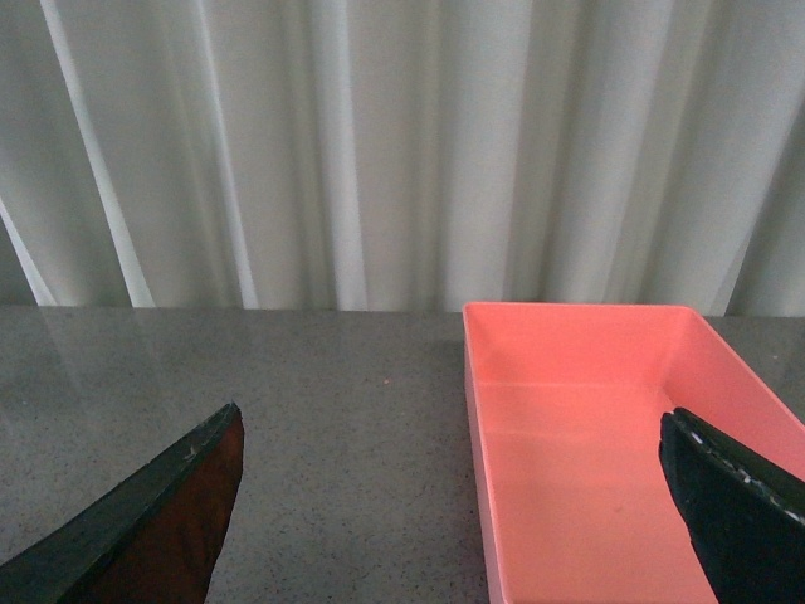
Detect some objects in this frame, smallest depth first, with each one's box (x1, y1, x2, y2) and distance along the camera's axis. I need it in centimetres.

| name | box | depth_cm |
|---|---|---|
| red plastic bin | [464, 302, 805, 604] | 54.0 |
| white curtain | [0, 0, 805, 315] | 61.5 |

